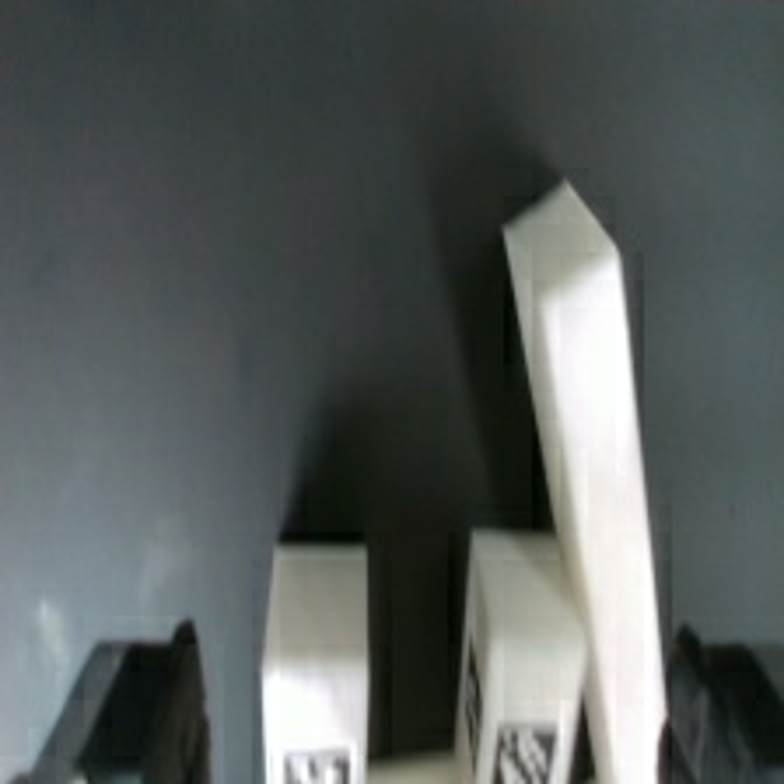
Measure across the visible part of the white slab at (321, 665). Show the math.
Actual size ≈ 2.9 cm
Edges: (264, 665), (365, 665)
Apparent size = 365 - 264 = 101 px
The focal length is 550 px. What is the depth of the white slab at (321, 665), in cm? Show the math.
Distance from the camera = focal length · actual size / apparent size = 550 · 2.9 / 101 = 15.8 cm
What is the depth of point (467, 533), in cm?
19.4
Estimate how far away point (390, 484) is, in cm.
18.4
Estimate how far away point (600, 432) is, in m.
0.148
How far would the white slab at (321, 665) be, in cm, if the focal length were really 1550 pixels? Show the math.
Distance from the camera = focal length · actual size / apparent size = 1550 · 2.9 / 101 = 44.5 cm
